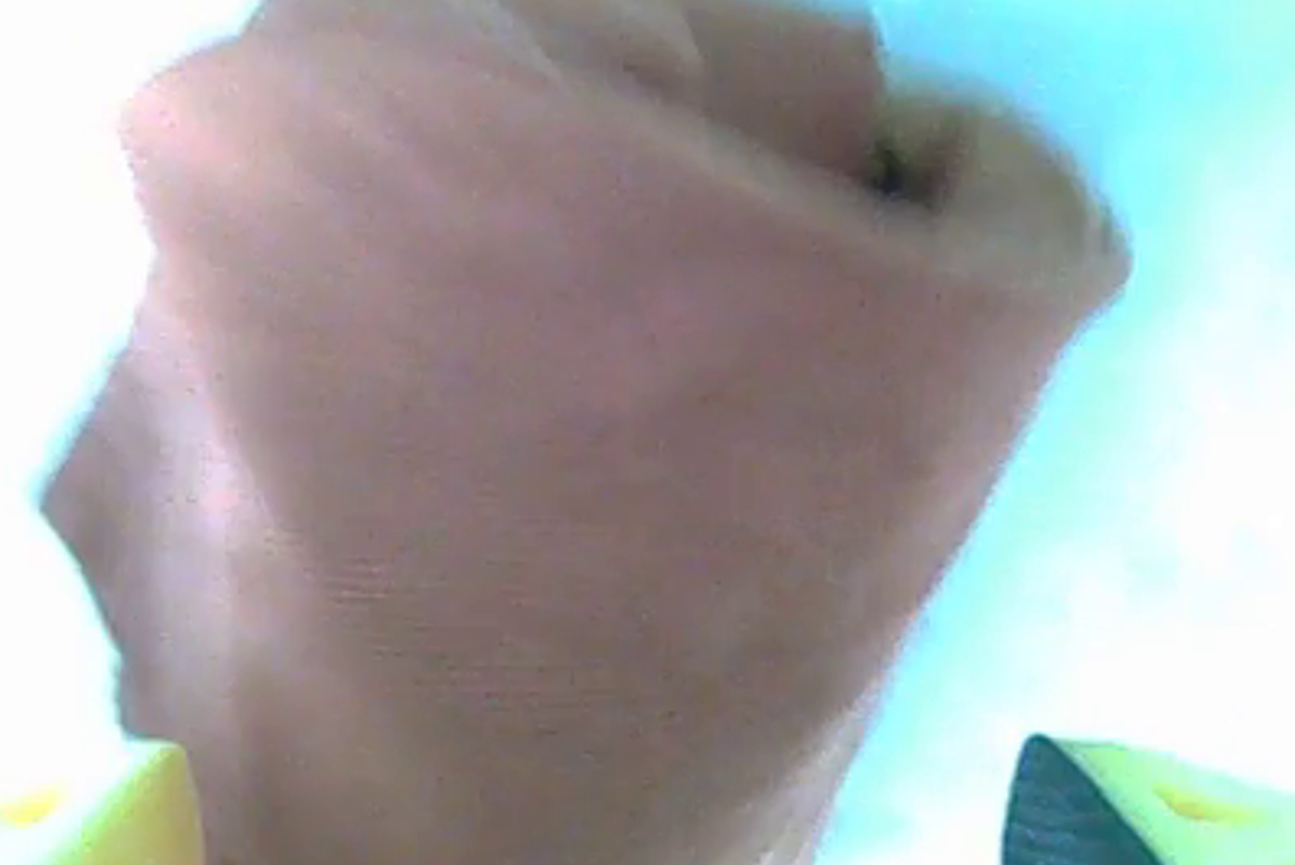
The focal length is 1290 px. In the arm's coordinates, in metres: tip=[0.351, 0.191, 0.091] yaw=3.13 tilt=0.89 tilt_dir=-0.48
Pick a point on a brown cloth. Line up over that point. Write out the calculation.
Brown cloth: at (627, 259)
Going straight down, the gripper lands at: (1154, 572)
Offset right in the picture ≈ -0.022 m
Offset up in the picture ≈ 0.039 m
Picture right, in the arm's axes = (cos(yaw), sin(yaw)) = (cos(3.13), sin(3.13)) = (-1.000, 0.012)
Picture up, in the arm's axes = (-sin(yaw), cos(yaw)) = (-0.012, -1.000)
Move = offset right * picture right + offset up * picture up = -0.022 * (-1.000, 0.012) + 0.039 * (-0.012, -1.000) = (0.022, -0.039) m
Target = tip + move = (0.351, 0.191) + (0.022, -0.039) = (0.373, 0.152) m
Distance to move = sqrt(0.022^2 + (-0.039)^2) = 0.045 m
Already lined up (within 0.02 m)? 0.045 >= 0.02, so no
